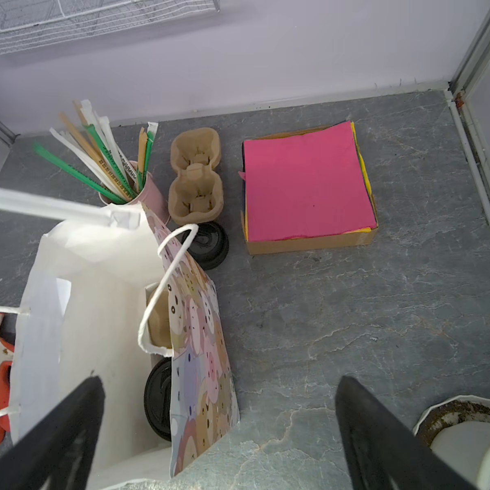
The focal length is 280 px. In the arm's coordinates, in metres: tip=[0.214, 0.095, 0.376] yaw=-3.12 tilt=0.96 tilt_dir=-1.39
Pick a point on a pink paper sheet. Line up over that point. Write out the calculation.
Pink paper sheet: at (306, 186)
Spot straight below the gripper: (272, 393)
Gap right in the picture ≈ 0.088 m
Gap up in the picture ≈ 0.302 m
Picture right, in the arm's axes = (cos(yaw), sin(yaw)) = (cos(-3.12), sin(-3.12)) = (-1.000, -0.022)
Picture up, in the arm's axes = (-sin(yaw), cos(yaw)) = (0.022, -1.000)
Move = gap right · picture right + gap up · picture up = 0.088 · (-1.000, -0.022) + 0.302 · (0.022, -1.000) = (-0.081, -0.304) m
Goal = tip + move = (0.214, 0.095) + (-0.081, -0.304) = (0.133, -0.209) m
Length of the move = √((-0.081)² + (-0.304)²) = 0.315 m
Lined up already (within 0.02 m)? 0.315 ≥ 0.02, so no
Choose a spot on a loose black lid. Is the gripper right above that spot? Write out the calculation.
Loose black lid: at (205, 243)
Spot straight below the gripper: (272, 393)
Gap right in the picture ≈ -0.099 m
Gap up in the picture ≈ 0.225 m
Picture right, in the arm's axes = (cos(yaw), sin(yaw)) = (cos(-3.12), sin(-3.12)) = (-1.000, -0.022)
Picture up, in the arm's axes = (-sin(yaw), cos(yaw)) = (0.022, -1.000)
Move = gap right · picture right + gap up · picture up = -0.099 · (-1.000, -0.022) + 0.225 · (0.022, -1.000) = (0.104, -0.223) m
Goal = tip + move = (0.214, 0.095) + (0.104, -0.223) = (0.318, -0.128) m
Length of the move = √(0.104² + (-0.223)²) = 0.246 m
Lined up (within 0.02 m)? 0.246 ≥ 0.02, so no
